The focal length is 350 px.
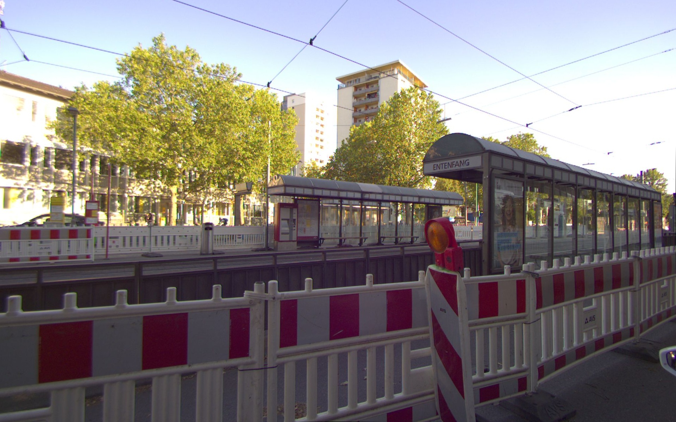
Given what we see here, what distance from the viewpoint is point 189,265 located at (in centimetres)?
1014

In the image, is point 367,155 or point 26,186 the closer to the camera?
point 26,186

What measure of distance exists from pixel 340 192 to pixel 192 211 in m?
33.5

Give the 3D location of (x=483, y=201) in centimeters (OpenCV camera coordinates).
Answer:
(276, -22, 668)

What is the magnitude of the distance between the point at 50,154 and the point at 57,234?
2953cm

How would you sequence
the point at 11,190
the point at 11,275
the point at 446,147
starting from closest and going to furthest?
the point at 446,147 → the point at 11,275 → the point at 11,190

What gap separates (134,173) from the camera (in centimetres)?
3364

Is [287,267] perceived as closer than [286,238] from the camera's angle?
Yes

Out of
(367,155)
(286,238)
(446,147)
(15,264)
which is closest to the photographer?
(15,264)

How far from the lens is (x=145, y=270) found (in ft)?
30.0

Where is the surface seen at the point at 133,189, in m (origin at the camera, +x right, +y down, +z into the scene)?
(-22.83, -2.59, 38.20)

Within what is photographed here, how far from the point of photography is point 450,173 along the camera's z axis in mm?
8682

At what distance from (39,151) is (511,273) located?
3905cm

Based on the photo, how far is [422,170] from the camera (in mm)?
7930

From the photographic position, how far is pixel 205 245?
1287 cm

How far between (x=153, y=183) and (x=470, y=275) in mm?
41857

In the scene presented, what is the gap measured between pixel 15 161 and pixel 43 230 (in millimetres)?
28585

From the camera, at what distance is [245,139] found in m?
38.1

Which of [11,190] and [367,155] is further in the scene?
[367,155]

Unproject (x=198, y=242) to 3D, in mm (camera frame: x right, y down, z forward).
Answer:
(-5487, 1080, 13369)

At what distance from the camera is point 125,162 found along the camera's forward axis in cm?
3739

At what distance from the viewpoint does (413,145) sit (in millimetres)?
50575

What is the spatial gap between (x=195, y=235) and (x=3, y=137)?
2811 centimetres
